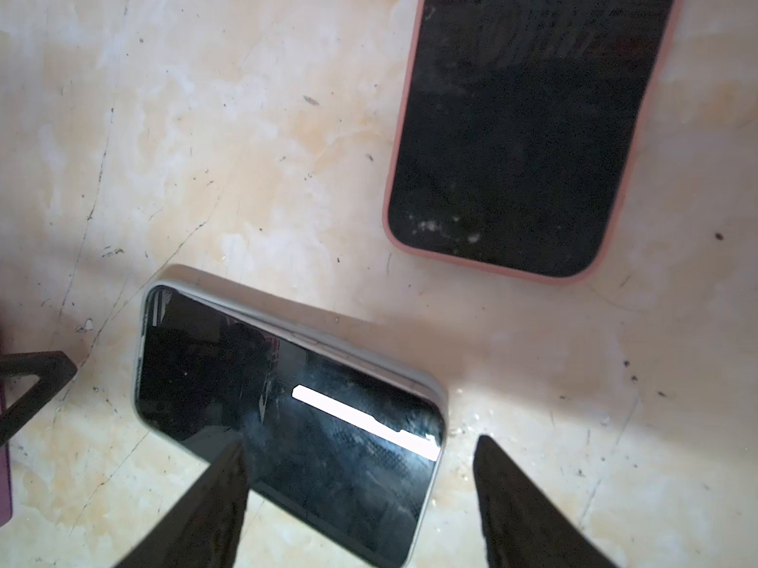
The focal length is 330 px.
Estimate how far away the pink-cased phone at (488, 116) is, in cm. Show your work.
Real size ≈ 7.0 cm
Opposite edges: (402, 102), (632, 140)
Size in the image = √((632 − 402)² + (140 − 102)²) = 233 px
Distance = focal length × real size / size in the image = 330 × 7.0 / 233 = 9.9 cm
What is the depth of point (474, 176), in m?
0.11
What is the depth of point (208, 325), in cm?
14.7
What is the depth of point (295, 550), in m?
0.16
